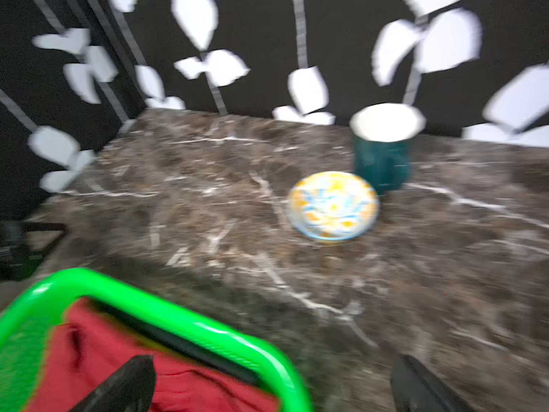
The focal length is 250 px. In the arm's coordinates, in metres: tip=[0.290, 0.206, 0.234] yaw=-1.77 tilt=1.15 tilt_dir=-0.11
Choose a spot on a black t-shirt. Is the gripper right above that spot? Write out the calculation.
Black t-shirt: pixel (180, 337)
Spot straight below the gripper: (302, 400)
Offset right in the image ≈ -0.124 m
Offset up in the image ≈ 0.053 m
Image right, in the arm's axes = (cos(yaw), sin(yaw)) = (cos(-1.77), sin(-1.77)) = (-0.198, -0.980)
Image up, in the arm's axes = (-sin(yaw), cos(yaw)) = (0.980, -0.198)
Move = offset right × image right + offset up × image up = -0.124 × (-0.198, -0.980) + 0.053 × (0.980, -0.198) = (0.076, 0.111) m
New position = tip + move = (0.290, 0.206) + (0.076, 0.111) = (0.366, 0.317) m
Length of the move = √(0.076² + 0.111²) = 0.135 m
Lined up (within 0.02 m)? 0.135 ≥ 0.02, so no
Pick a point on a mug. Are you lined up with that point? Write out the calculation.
Mug: pixel (382, 163)
Spot straight below the gripper: (302, 400)
Offset right in the image ≈ 0.131 m
Offset up in the image ≈ 0.255 m
Image right, in the arm's axes = (cos(yaw), sin(yaw)) = (cos(-1.77), sin(-1.77)) = (-0.198, -0.980)
Image up, in the arm's axes = (-sin(yaw), cos(yaw)) = (0.980, -0.198)
Move = offset right × image right + offset up × image up = 0.131 × (-0.198, -0.980) + 0.255 × (0.980, -0.198) = (0.224, -0.179) m
New position = tip + move = (0.290, 0.206) + (0.224, -0.179) = (0.514, 0.027) m
Length of the move = √(0.224² + (-0.179)²) = 0.287 m
Lined up (within 0.02 m)? 0.287 ≥ 0.02, so no
